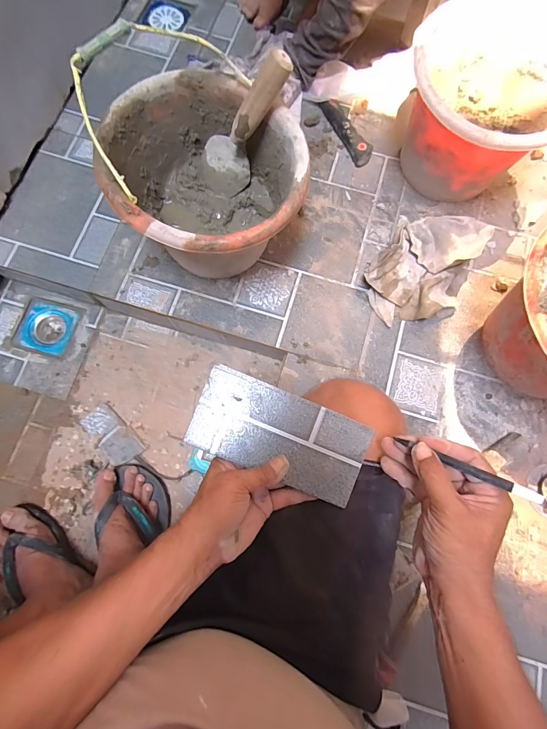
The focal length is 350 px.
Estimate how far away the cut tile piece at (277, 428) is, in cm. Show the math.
Opposite edges: (197, 402), (361, 468)
True size: about 20.0 cm
Size in the image = sqrt((361 - 197)^2 + (468 - 402)^2) = 177 px
Depth = focal length * true size / size in the image = 350 * 20.0 / 177 = 39.5 cm
